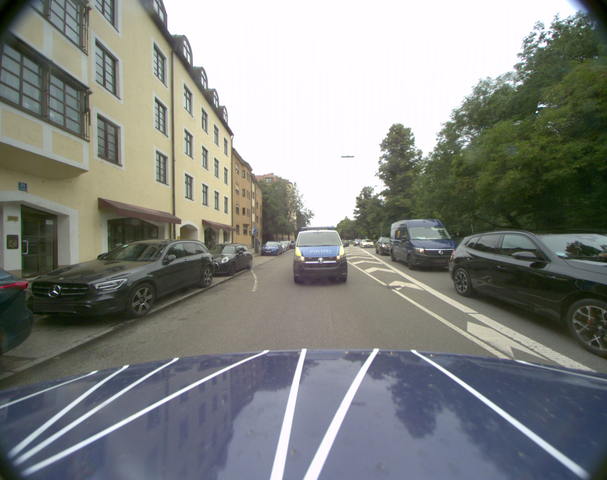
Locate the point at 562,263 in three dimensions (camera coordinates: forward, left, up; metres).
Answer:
(4.19, -5.07, -0.41)

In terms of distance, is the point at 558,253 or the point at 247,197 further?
the point at 247,197

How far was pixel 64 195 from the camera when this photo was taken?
25.5 ft

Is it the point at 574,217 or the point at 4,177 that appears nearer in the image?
the point at 4,177

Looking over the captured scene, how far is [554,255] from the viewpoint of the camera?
4410 mm

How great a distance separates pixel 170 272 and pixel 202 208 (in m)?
14.9

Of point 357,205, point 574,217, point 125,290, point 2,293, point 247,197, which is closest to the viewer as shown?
point 2,293

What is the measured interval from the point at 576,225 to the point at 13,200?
84.1 feet

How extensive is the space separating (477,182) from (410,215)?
77.2 ft

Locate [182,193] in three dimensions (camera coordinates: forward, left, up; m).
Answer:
(15.60, 8.92, 3.56)

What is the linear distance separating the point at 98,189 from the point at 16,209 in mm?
2774

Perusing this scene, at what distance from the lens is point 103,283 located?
395 cm

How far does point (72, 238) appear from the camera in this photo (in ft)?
26.4

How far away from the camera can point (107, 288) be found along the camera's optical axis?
3.91m

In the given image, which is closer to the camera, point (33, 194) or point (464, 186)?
point (33, 194)

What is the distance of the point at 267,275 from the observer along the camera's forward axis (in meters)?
10.3

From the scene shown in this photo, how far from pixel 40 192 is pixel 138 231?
5.51 meters

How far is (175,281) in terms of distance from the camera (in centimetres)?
557

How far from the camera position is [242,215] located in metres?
31.0

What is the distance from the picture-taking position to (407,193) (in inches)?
1358

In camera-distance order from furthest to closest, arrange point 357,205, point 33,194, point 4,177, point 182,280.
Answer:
point 357,205, point 33,194, point 4,177, point 182,280

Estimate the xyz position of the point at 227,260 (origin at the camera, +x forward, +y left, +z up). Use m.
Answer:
(9.32, 3.38, -0.80)

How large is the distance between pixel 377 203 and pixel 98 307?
40.9m
